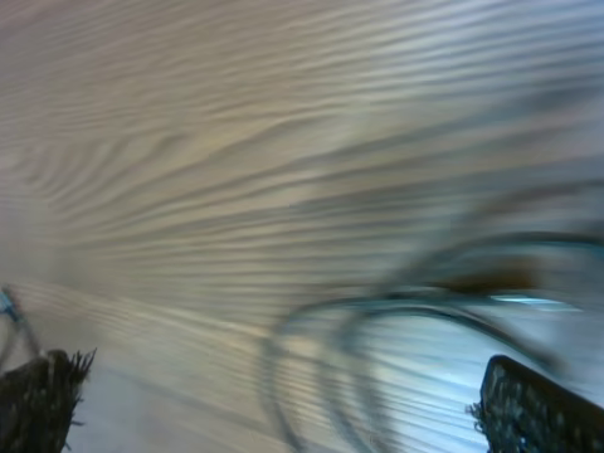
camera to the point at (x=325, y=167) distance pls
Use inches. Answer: approx. 7.6 in
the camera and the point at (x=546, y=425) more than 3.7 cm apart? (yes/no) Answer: yes
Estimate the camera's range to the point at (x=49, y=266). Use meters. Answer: approx. 0.350 m
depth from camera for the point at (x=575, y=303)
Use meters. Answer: approx. 0.158 m
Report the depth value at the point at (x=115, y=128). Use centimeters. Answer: approx. 25.8 cm
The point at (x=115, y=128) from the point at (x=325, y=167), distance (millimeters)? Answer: approx. 151 mm
